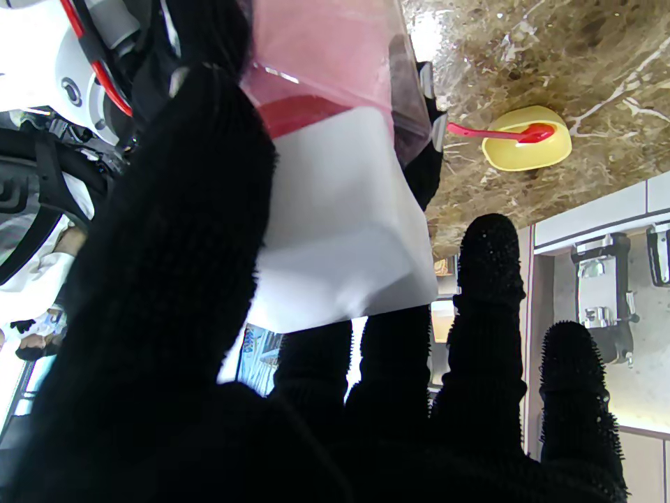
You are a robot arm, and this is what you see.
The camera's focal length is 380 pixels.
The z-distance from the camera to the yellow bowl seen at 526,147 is 17 in.
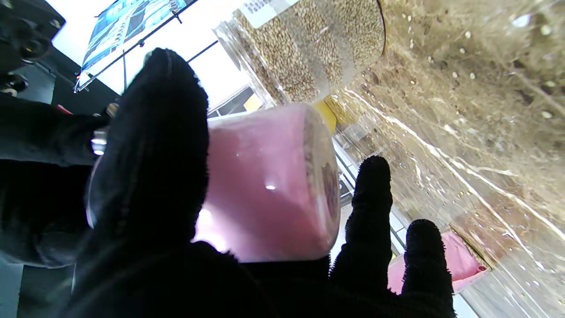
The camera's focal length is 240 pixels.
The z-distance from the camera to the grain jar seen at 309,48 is 5 in.
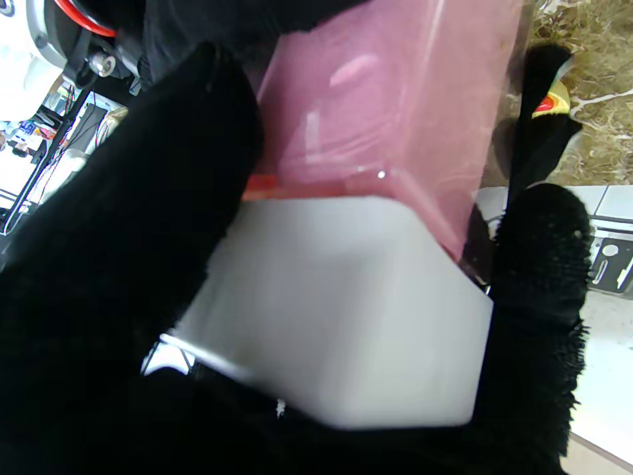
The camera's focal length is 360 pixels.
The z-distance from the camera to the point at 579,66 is 14 in.
